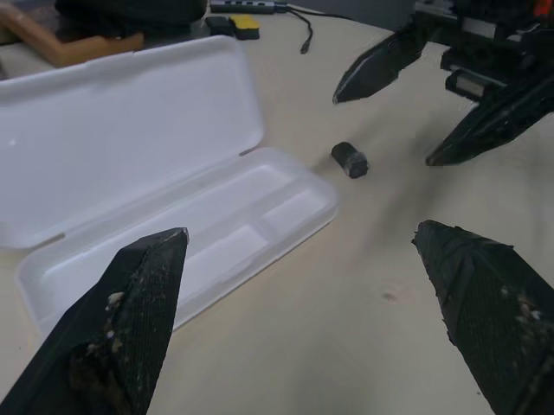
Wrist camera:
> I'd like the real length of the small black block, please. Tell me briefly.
Somewhere around 1.4 in.
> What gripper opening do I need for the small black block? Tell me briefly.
Maybe 0.8 in.
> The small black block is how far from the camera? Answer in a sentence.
It's about 11.3 in away.
